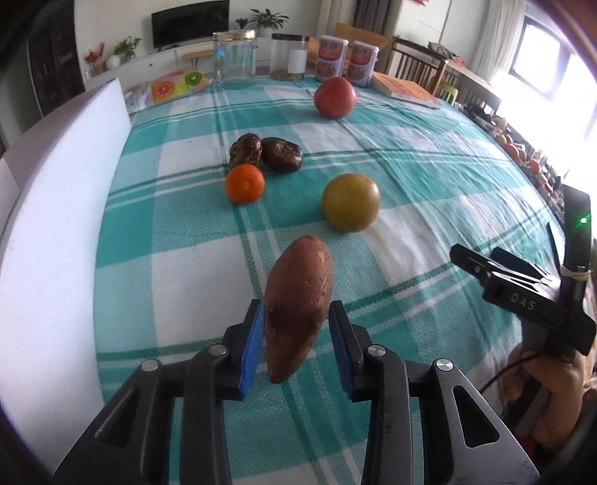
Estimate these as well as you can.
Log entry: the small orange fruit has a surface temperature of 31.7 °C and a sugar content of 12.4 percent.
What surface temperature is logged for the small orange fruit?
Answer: The logged surface temperature of the small orange fruit is 31.7 °C.
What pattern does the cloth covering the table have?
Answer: A plaid check
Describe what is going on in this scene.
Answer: A dark two-jawed gripper is positioned around a reddish-brown, elongated item above a covered table with several round fruits and dark brown items on it. A hand at the right holds a black device with a green light. Jars, cans, a television and a bright window can be seen toward the back of the room.
please estimate depth for the point at (182, 340)
Use metres. Format: JSON
Answer: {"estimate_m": 0.132}
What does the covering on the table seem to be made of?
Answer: Woven fabric
the point seen at (351, 202) further from lens than the point seen at (429, 194)
Format: JSON
Answer: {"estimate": false}
